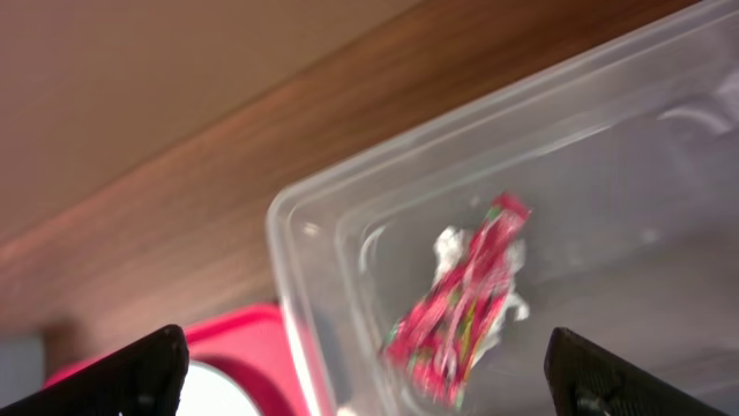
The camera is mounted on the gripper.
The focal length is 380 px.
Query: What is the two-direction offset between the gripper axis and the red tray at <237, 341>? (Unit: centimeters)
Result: 11.0 centimeters to the left; 16.3 centimeters down
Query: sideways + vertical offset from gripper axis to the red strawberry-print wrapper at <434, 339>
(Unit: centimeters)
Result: 4.0 centimeters to the right; 9.0 centimeters down
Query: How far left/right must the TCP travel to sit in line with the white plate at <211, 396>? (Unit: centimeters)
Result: 12.1 centimeters to the left
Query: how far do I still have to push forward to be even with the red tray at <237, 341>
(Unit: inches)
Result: 6.6 inches
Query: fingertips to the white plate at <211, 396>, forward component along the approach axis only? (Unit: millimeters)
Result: 130 millimeters
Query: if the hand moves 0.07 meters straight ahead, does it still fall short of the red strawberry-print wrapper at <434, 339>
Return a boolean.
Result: True
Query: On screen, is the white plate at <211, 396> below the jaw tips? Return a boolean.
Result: True
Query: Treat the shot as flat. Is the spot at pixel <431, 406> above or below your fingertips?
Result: Below
